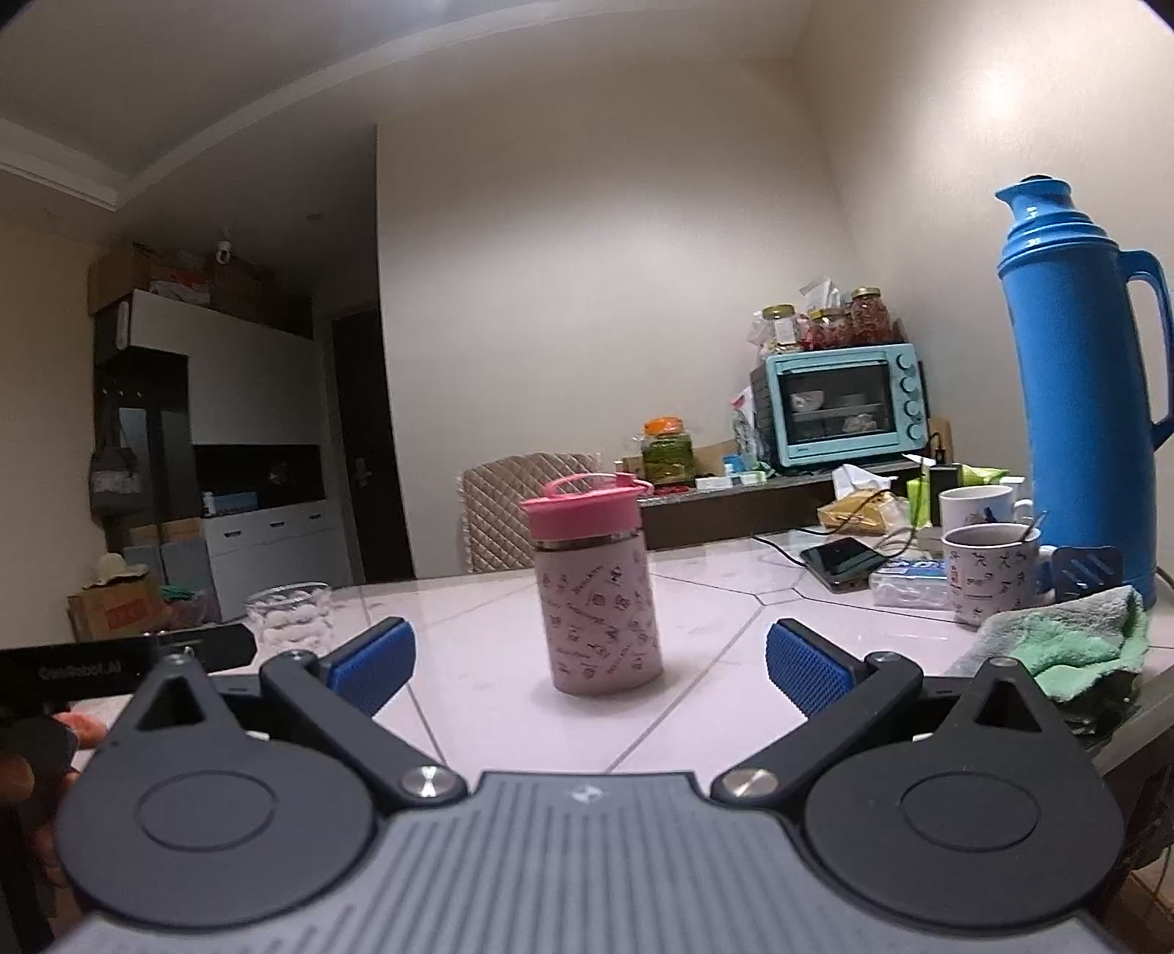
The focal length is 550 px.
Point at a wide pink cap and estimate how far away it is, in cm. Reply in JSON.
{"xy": [609, 508], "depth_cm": 36.4}
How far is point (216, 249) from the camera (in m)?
2.184
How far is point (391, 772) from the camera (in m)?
0.059
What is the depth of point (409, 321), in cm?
167.7
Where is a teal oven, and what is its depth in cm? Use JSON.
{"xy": [845, 402], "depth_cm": 130.8}
